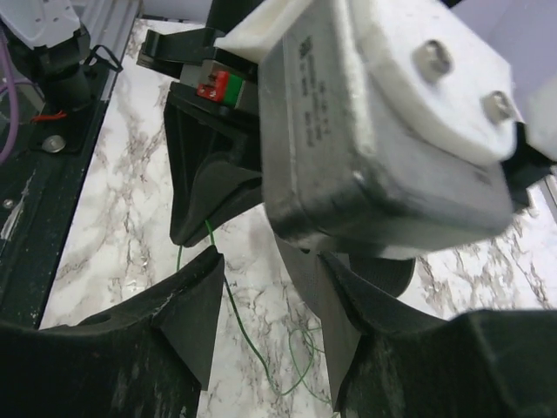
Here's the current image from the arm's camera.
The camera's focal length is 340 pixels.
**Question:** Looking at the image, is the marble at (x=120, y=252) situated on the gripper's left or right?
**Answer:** left

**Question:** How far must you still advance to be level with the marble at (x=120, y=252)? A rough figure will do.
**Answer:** 15 cm

